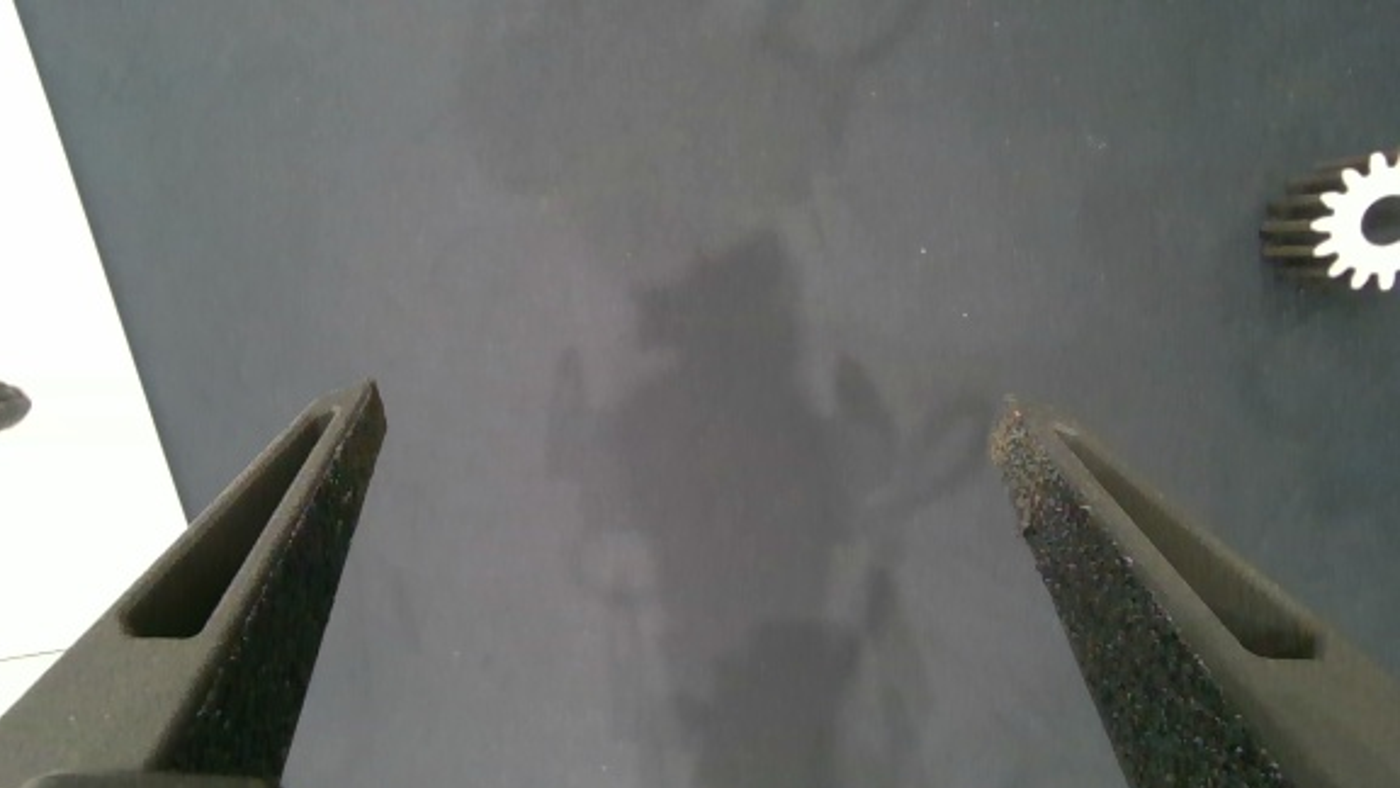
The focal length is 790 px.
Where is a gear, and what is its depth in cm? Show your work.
Pixel: (1321, 246)
Endpoints: (1330, 166), (1330, 283)
Span in the image = 283 − 166 = 117 px
True span ≈ 3.7 cm
Depth = focal length × true span / span in the image = 790 × 3.7 / 117 = 25.0 cm
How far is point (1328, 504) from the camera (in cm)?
28.8
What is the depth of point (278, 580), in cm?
8.6
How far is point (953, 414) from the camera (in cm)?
29.8
